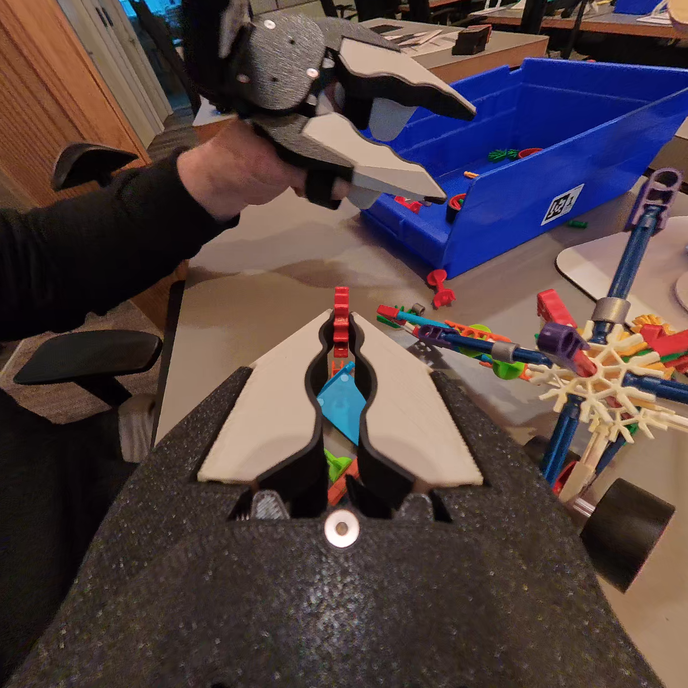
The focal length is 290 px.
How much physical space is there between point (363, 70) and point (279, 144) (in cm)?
7.9

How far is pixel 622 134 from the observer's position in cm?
24.8

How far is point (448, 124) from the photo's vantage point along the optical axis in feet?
1.258

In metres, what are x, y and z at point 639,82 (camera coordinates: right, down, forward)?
(0.307, -0.271, 0.299)

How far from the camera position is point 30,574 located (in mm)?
194

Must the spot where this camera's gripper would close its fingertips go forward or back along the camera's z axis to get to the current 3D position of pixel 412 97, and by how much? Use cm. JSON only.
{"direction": "forward", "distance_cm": 5.0}

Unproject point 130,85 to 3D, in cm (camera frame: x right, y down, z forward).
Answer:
(-266.8, -323.2, 360.3)

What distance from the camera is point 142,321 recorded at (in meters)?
1.568

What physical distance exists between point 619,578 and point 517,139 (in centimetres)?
52.6

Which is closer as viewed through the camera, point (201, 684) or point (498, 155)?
point (201, 684)

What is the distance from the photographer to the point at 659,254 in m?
0.267

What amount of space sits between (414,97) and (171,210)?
224mm

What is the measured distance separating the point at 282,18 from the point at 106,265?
10.30 inches

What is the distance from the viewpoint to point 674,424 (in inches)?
4.97

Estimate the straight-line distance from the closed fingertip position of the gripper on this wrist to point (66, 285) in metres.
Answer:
0.323

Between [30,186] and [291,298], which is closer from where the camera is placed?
[291,298]

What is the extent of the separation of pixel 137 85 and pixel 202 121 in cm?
488.2

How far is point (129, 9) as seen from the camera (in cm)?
409.6

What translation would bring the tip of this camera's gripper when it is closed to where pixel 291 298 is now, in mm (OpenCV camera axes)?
(-57, -35, 160)

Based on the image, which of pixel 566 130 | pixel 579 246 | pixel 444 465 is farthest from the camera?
pixel 566 130

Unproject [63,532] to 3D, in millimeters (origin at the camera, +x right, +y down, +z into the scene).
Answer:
(-213, 143, 220)

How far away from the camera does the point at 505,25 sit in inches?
79.02

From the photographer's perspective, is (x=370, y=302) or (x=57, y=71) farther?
(x=57, y=71)

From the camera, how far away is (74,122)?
45.3 centimetres

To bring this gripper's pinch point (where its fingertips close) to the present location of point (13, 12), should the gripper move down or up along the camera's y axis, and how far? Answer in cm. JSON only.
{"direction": "up", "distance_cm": 41.4}

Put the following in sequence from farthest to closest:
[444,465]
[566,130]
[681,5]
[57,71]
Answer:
[57,71] → [566,130] → [681,5] → [444,465]

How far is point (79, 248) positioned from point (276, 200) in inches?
10.68
